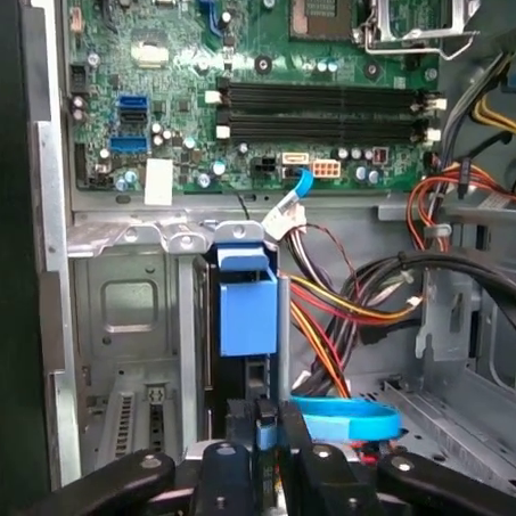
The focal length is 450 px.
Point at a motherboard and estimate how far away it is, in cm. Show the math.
Position in the image: (235, 74)
Opposite edges: (68, 80), (436, 80)
Span in the image = 436 − 68 = 368 px
True span ≈ 24.2 cm
Depth = focal length × true span / span in the image = 450 × 24.2 / 368 = 29.6 cm
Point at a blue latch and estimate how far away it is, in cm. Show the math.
Position in the image: (250, 300)
Opposite edges: (246, 244), (250, 355)
Span in the image = √((250 − 246)² + (355 − 244)²) = 111 px
True span ≈ 4.0 cm
Depth = focal length × true span / span in the image = 450 × 4.0 / 111 = 16.2 cm
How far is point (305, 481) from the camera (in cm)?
10.0
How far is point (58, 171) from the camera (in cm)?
13.4
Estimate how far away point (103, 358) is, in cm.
30.6
